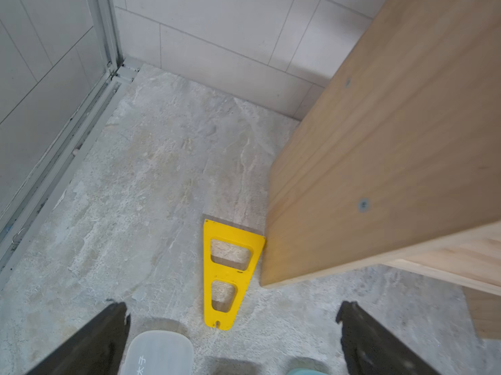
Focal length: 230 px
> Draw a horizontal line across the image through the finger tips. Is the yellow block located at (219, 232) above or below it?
above
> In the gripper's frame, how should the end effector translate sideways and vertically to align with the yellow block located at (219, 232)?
left: 0.8 inches; down: 4.8 inches
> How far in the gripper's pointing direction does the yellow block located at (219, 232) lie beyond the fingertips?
about 8.0 inches
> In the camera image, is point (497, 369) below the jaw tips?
yes
